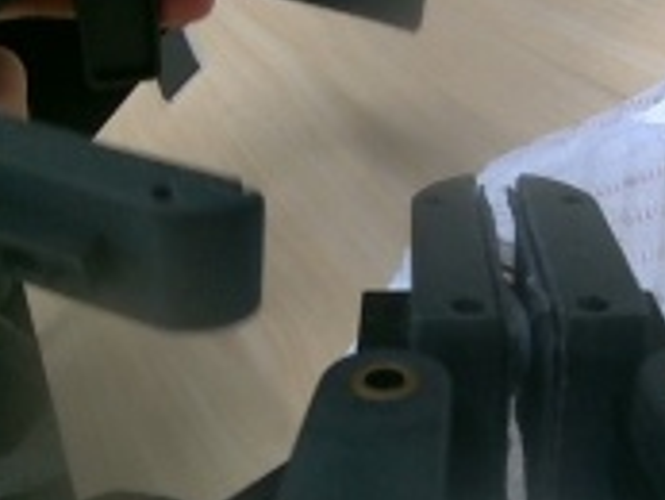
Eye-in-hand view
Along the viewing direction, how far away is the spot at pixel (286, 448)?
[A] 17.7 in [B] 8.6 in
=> B
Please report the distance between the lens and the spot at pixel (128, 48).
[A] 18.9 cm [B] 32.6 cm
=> A
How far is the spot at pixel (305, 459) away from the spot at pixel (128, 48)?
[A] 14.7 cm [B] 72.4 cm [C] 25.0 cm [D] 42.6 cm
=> A
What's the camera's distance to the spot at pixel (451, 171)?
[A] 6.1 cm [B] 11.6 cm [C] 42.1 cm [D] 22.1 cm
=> D
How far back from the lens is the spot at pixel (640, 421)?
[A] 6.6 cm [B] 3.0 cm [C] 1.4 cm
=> A
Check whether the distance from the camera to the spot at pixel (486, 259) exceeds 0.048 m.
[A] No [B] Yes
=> B
